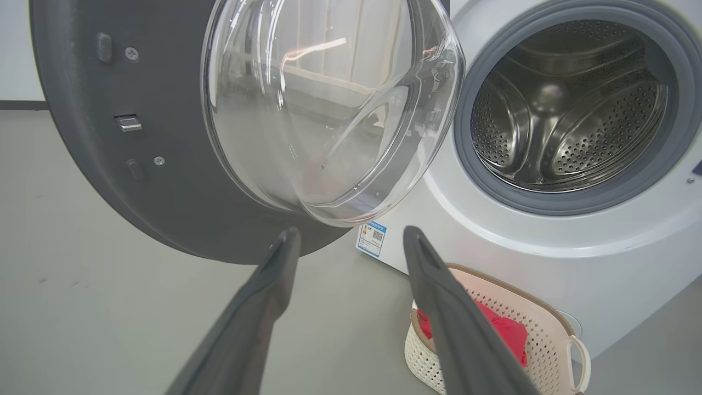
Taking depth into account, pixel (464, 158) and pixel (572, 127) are 32.4 cm apart.
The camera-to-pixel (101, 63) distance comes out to 16.2 cm.
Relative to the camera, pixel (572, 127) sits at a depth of 60.5 cm.
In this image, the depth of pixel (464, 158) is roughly 50.6 cm.
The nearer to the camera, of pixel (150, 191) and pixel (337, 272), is pixel (150, 191).
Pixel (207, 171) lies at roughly 24.2 cm from the camera.
